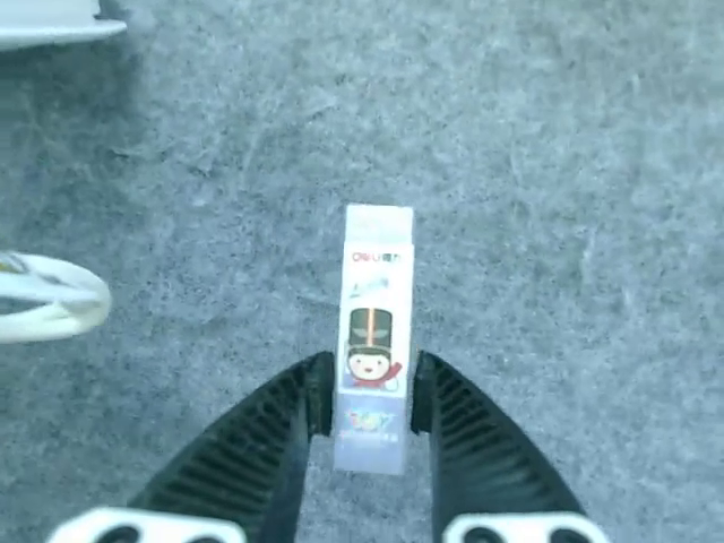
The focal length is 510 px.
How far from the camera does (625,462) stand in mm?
170

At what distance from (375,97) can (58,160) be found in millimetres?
120

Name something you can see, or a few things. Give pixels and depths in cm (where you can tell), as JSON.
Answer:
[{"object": "loop strap", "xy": [44, 300]}, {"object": "small white stationery box", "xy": [378, 284], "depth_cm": 12.4}]

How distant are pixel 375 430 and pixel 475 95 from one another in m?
0.12

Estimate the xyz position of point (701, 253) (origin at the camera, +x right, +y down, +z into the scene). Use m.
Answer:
(0.107, -0.006, 0.167)

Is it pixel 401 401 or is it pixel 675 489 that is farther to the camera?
pixel 675 489

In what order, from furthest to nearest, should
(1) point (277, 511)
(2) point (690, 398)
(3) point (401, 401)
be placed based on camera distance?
(2) point (690, 398) > (3) point (401, 401) > (1) point (277, 511)

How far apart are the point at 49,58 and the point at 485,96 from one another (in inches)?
6.37

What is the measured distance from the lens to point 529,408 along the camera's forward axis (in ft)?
0.57

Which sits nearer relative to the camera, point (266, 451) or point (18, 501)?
point (266, 451)

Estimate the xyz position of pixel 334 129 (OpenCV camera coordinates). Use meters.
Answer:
(-0.014, -0.050, 0.179)

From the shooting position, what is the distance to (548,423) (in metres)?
0.17

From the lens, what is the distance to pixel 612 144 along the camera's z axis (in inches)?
6.69

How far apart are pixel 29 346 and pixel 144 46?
11.9 centimetres

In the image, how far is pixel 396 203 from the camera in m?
0.18

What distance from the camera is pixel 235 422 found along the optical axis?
101 millimetres

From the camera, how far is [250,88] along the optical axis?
18.2 centimetres

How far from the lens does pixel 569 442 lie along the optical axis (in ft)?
0.56
